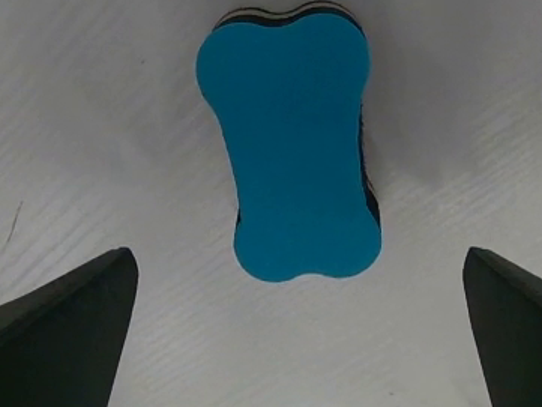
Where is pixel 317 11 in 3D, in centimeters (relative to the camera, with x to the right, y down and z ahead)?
(1.1, -4.4, 13.5)

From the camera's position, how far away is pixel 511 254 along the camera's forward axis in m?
0.17

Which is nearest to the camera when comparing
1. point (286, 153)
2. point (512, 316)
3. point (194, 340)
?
point (512, 316)

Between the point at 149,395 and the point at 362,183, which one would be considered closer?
the point at 362,183

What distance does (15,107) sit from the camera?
0.549 feet

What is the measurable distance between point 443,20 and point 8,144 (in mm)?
126

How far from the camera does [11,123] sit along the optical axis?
170mm

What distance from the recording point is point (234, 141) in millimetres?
148

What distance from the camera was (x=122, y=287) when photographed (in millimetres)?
144

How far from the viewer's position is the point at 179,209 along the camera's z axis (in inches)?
7.04

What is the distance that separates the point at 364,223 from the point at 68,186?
8.9cm

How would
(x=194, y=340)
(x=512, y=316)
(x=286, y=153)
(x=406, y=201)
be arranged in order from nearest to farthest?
(x=512, y=316) < (x=286, y=153) < (x=406, y=201) < (x=194, y=340)

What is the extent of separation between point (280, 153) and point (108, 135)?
52 millimetres

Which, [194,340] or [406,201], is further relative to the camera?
[194,340]

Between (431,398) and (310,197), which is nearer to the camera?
(310,197)

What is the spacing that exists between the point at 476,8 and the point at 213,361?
143mm

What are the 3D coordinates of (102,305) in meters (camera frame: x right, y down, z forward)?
(-0.036, 0.022, 0.130)

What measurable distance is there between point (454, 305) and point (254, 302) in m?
0.07

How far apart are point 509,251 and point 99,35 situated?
0.13 metres

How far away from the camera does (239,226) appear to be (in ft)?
0.53

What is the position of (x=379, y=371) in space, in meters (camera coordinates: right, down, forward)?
(0.038, 0.059, 0.205)

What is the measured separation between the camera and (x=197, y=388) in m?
0.22

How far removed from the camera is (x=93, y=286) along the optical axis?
0.12 m
